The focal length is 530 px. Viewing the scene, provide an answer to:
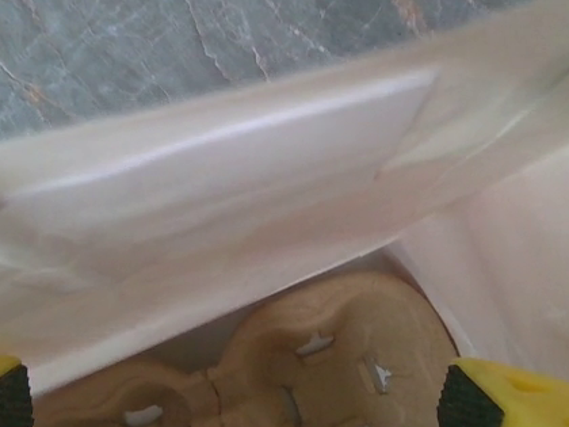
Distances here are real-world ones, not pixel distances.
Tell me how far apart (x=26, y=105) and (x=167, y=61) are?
0.270ft

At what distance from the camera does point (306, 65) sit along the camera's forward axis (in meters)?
0.285

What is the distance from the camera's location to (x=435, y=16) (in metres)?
0.287

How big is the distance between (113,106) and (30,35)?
6.2cm

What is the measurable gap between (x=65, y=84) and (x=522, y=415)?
10.75 inches

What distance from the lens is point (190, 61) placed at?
0.282 meters

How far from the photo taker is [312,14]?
0.932 feet

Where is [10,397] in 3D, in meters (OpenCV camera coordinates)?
(-0.045, 0.030, 0.084)

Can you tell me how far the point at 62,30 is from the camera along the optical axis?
278 mm

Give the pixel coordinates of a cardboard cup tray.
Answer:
(309, 336)

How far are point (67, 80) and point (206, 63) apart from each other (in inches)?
3.08

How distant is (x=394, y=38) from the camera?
287 millimetres

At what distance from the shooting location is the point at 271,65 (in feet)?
0.931

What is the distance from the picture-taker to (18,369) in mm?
87

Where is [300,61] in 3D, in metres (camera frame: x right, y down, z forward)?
(0.008, -0.082, 0.285)
